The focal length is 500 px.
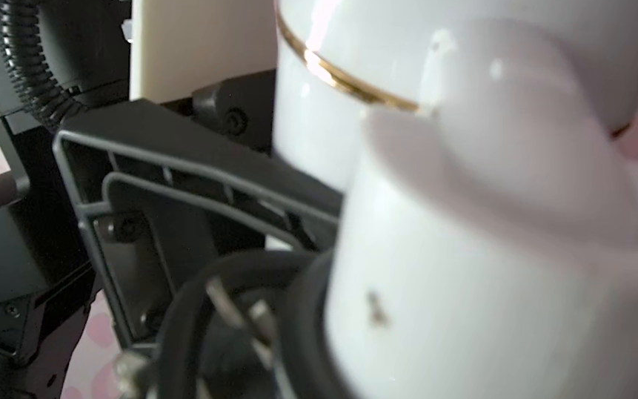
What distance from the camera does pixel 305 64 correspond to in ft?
0.268

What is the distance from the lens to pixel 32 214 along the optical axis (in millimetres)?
216

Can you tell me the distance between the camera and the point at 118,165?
0.358 ft

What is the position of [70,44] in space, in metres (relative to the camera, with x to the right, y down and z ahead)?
(-0.089, -0.053, 0.194)

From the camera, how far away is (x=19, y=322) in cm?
23.1

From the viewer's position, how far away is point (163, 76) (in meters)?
0.147

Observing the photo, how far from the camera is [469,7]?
0.199 ft

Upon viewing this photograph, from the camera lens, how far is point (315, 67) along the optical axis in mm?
80

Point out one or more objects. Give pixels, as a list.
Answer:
- handle (485, 313)

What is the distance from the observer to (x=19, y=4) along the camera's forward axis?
0.175 meters
